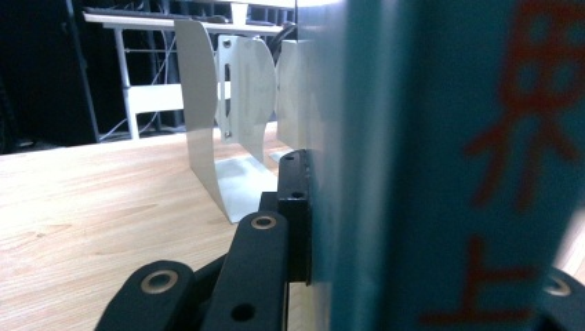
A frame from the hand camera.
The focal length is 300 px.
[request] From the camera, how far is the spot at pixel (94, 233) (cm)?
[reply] About 25.7 centimeters
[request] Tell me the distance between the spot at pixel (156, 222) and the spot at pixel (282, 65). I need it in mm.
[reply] About 243 millimeters
